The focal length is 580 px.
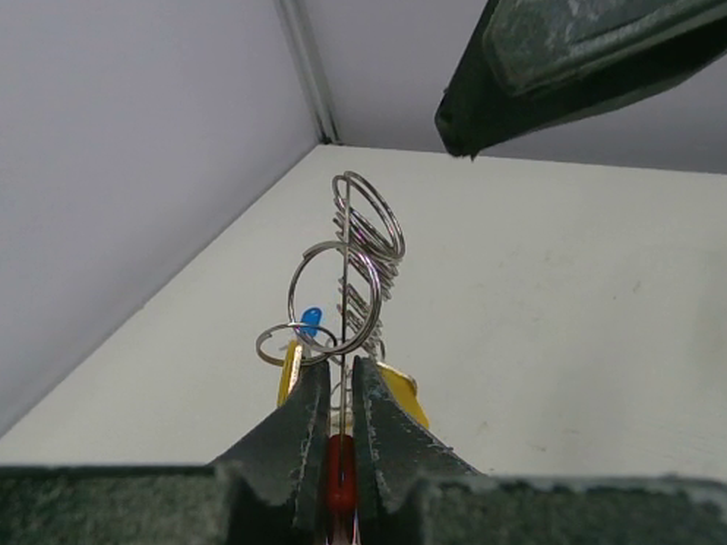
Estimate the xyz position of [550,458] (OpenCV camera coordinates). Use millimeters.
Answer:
(142, 142, 433)

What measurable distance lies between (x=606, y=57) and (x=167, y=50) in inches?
28.39

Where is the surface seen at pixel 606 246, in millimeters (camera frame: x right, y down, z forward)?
(249, -27, 597)

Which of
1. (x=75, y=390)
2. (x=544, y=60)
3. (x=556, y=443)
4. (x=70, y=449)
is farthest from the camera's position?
(x=75, y=390)

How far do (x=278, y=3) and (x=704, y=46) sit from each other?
819 millimetres

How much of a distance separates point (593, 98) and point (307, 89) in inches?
33.31

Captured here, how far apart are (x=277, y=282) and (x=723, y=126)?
0.54 m

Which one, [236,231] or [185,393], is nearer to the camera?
[185,393]

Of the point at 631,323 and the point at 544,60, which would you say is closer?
the point at 544,60

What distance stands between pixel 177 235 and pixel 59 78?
241 mm

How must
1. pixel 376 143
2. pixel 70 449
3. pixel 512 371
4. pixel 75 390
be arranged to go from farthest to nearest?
pixel 376 143 > pixel 75 390 > pixel 70 449 > pixel 512 371

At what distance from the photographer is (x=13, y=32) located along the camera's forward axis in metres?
0.58

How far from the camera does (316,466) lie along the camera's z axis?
7.9 centimetres

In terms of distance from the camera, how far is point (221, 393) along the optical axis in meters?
0.57

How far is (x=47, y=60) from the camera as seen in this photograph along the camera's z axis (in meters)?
0.61

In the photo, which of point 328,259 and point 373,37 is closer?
point 328,259

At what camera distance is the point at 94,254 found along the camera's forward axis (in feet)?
2.25

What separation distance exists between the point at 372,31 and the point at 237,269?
0.39 m

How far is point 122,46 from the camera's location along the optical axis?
0.68m

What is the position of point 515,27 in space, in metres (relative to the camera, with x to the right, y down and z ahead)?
(0.028, -0.046, 0.110)

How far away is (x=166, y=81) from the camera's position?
2.401 ft

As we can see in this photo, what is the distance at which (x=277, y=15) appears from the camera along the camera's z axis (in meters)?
0.87

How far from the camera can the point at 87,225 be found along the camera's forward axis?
26.51 inches
